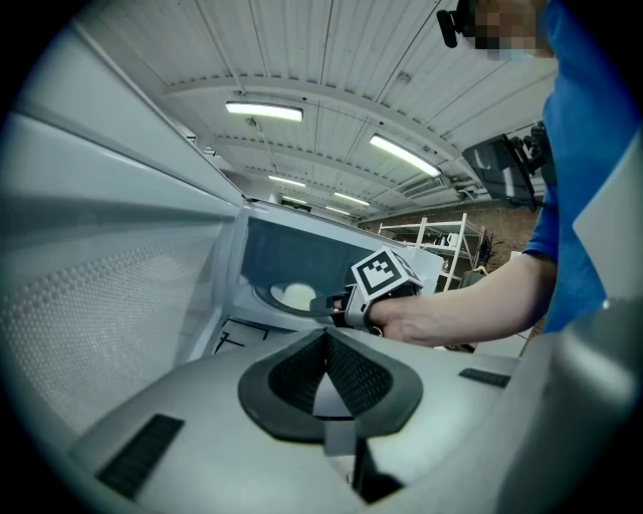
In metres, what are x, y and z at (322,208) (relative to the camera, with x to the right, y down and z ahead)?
(-0.053, -1.488, 4.615)

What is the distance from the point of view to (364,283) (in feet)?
0.663

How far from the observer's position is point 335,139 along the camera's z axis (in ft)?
8.275

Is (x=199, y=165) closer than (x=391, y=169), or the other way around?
(x=199, y=165)

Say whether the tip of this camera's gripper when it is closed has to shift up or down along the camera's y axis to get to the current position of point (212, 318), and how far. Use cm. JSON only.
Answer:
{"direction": "down", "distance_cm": 4.6}

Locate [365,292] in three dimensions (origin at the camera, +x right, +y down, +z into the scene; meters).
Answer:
(0.055, 0.049, 0.195)

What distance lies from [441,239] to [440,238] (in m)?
0.083

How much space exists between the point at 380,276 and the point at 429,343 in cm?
10.9

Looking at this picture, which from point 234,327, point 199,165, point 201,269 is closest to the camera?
point 199,165

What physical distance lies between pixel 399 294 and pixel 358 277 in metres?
0.062

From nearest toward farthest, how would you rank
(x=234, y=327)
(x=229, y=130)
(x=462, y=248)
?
(x=234, y=327) → (x=462, y=248) → (x=229, y=130)

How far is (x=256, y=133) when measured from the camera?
104.66 inches

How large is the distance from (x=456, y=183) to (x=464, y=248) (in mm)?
1306

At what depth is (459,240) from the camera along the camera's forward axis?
1.804m

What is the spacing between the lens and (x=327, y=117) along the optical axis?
1.976 meters

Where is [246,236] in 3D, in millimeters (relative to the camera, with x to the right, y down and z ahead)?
(-146, -37, 269)

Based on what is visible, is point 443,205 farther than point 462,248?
Yes

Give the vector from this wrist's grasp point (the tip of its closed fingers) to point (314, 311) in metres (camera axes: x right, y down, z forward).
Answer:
(-0.024, 0.053, 0.167)

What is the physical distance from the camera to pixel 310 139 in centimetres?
269.3

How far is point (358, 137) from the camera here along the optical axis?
2.275 metres

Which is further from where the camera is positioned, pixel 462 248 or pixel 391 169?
pixel 391 169

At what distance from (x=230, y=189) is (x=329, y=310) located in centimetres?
22.6

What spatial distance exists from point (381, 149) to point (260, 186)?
11.902ft

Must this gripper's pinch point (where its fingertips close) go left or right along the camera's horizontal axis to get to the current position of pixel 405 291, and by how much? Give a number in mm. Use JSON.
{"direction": "right", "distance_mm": 102}

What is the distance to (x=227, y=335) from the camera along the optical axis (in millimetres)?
241

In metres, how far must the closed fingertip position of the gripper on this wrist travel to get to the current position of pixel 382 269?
0.116

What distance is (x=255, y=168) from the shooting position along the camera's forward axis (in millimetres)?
4310
